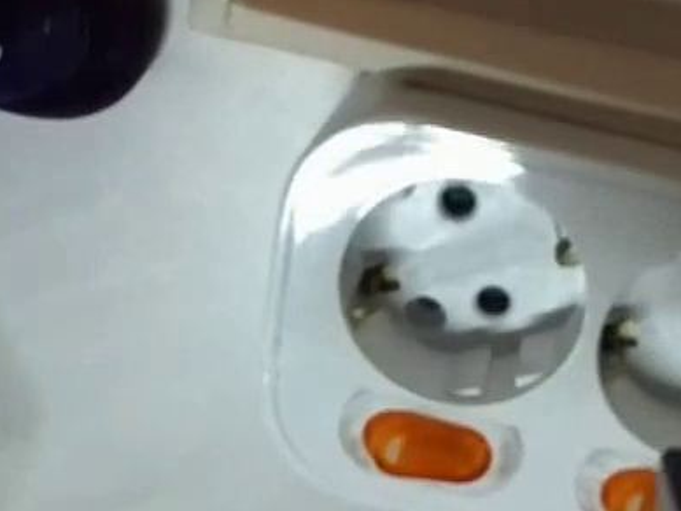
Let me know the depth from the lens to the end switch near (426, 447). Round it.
0.22 m
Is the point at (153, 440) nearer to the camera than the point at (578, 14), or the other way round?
The point at (578, 14)
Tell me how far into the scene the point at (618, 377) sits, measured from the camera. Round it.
0.21 m
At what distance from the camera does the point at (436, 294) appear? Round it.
0.22 m
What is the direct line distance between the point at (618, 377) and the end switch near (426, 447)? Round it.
0.03 m
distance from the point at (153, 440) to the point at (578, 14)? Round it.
0.13 m
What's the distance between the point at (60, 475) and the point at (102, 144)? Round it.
0.08 m
